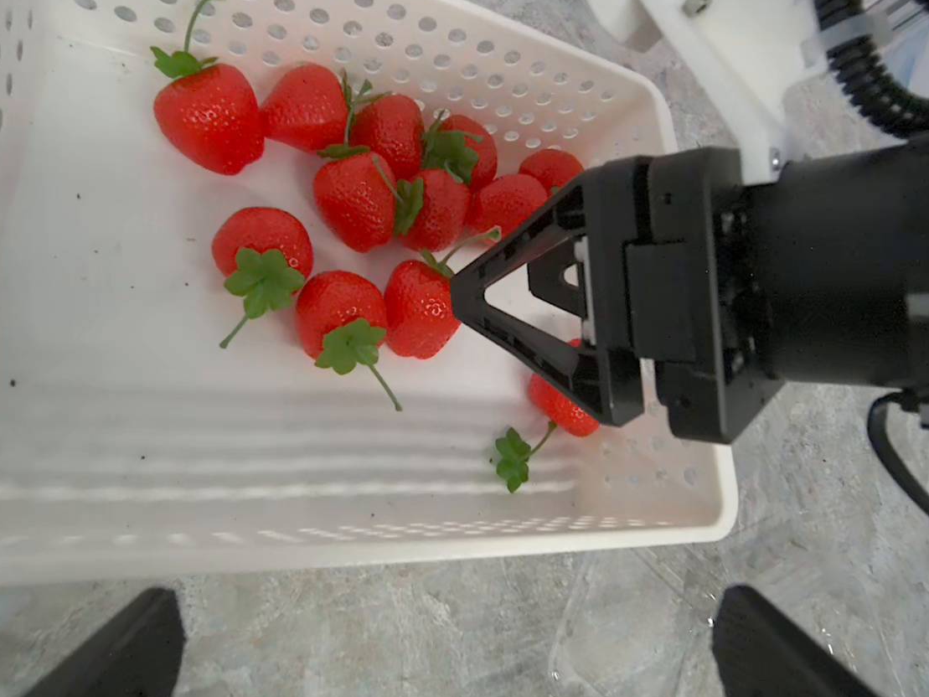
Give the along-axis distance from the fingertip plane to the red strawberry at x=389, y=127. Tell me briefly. 8.3 inches along the approach axis.
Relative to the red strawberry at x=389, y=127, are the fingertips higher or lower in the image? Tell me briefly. The fingertips are lower in the image.
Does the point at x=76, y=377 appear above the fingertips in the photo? Yes.
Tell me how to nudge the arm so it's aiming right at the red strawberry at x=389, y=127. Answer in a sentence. Adjust 1.2 inches to the left and 1.2 inches up.
